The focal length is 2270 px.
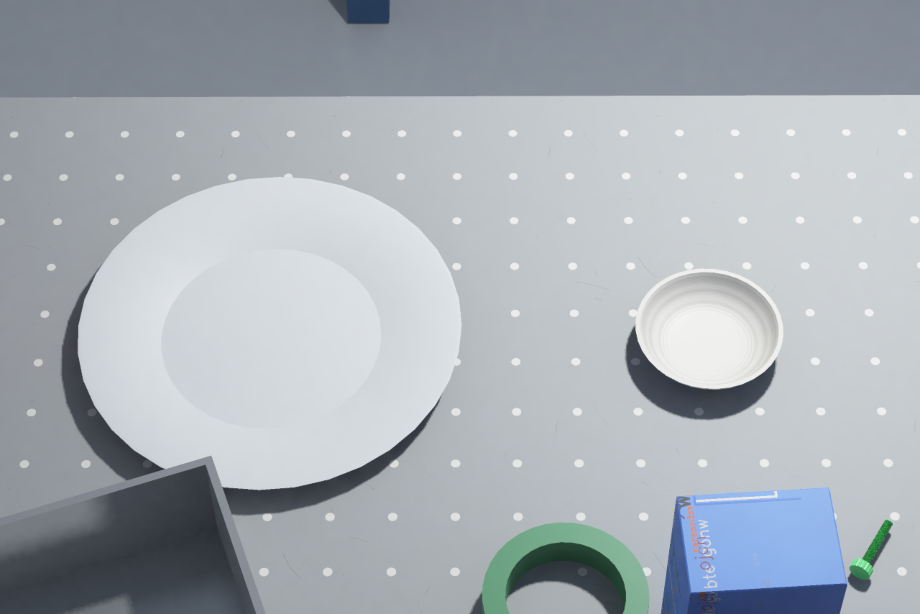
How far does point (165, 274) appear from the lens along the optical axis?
1597 mm

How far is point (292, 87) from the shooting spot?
279.9 centimetres

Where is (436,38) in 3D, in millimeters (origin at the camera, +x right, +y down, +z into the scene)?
(-29, -336, 2845)

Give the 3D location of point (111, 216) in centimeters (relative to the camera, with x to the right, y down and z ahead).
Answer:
(-25.2, -6.6, 164.0)

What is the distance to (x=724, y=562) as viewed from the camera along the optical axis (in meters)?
1.301

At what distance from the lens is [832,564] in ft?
4.266

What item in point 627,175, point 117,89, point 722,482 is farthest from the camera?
point 117,89

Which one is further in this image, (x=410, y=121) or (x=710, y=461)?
(x=410, y=121)

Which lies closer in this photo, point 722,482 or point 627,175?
point 722,482

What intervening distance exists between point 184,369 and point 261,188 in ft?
0.514

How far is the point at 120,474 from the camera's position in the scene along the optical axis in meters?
1.511

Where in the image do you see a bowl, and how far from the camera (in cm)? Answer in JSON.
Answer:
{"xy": [709, 328], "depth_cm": 157.2}

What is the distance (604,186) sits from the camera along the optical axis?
1.652 m

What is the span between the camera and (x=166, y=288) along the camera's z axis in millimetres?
1593

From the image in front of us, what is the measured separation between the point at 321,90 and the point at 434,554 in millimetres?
1398

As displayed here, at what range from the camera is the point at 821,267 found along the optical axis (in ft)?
5.275

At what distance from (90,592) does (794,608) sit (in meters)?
0.454

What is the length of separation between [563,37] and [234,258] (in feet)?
4.273
